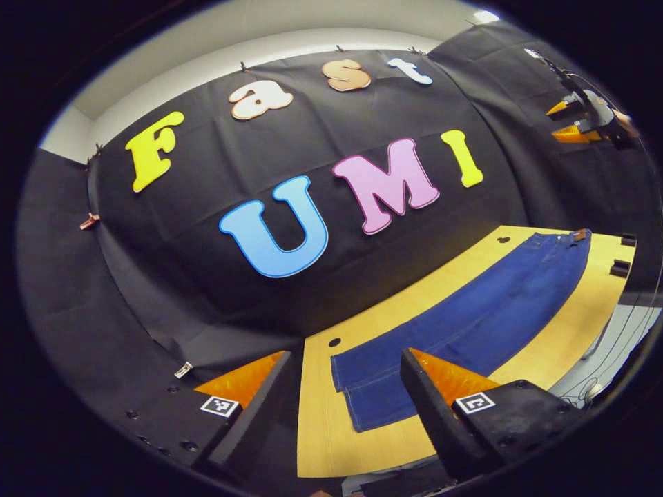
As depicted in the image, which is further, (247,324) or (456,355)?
(247,324)

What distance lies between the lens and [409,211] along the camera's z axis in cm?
78.3

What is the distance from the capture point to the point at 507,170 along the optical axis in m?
0.84

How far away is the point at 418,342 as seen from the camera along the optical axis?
0.52m

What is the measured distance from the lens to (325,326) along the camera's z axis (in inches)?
32.50

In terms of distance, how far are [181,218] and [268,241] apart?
341 millimetres

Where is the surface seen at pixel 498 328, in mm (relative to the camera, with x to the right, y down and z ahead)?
(399, 220, 387)

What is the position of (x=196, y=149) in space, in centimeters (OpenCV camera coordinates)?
(-48.4, -39.8, 60.2)

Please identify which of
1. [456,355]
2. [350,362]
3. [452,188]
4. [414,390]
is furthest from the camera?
[452,188]

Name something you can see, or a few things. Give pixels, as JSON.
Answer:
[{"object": "wooden table", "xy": [318, 428]}]

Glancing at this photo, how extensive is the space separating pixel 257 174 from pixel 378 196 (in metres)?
0.42

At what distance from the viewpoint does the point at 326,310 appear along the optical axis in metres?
0.81

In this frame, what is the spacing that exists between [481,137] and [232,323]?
148.3 centimetres

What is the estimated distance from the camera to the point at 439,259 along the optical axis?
2.756 feet

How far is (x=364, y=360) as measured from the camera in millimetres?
557

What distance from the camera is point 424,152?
75.2 cm

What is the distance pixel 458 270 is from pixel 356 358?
53.9 cm

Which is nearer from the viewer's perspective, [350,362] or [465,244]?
[350,362]
